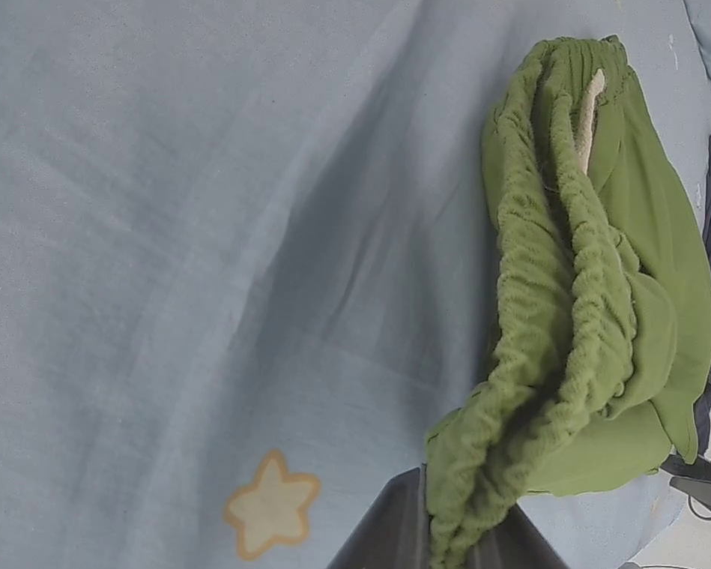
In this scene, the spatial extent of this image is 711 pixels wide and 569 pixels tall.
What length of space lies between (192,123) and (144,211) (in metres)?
0.026

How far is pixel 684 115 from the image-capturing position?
37.3cm

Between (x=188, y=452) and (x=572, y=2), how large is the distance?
31.1cm

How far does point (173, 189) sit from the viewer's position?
0.098 metres

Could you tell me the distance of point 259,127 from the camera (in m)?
0.108

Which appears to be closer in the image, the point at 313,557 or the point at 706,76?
the point at 313,557

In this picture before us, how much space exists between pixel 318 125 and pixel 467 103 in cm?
7.2

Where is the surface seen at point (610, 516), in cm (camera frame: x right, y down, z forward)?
(24.9, 24.6, 30.7)

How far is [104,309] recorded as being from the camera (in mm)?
91

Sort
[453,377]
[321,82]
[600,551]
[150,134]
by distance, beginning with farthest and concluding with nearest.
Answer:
[600,551] → [453,377] → [321,82] → [150,134]

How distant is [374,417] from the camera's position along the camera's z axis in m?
0.138

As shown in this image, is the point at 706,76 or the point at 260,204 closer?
the point at 260,204

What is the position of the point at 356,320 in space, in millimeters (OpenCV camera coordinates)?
(0, 12, 132)

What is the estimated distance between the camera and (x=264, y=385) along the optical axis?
0.116 metres

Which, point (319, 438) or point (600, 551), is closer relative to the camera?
point (319, 438)

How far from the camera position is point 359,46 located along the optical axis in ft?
0.395

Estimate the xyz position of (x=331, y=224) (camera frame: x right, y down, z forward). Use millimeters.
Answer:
(-8, -19, 123)

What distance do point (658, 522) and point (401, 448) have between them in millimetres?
693

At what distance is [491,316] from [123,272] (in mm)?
145

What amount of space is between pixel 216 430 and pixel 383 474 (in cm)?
6.8

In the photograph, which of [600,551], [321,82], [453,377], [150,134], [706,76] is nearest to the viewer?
[150,134]

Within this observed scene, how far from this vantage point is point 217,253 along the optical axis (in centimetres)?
10.5

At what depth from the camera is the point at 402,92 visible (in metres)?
0.132
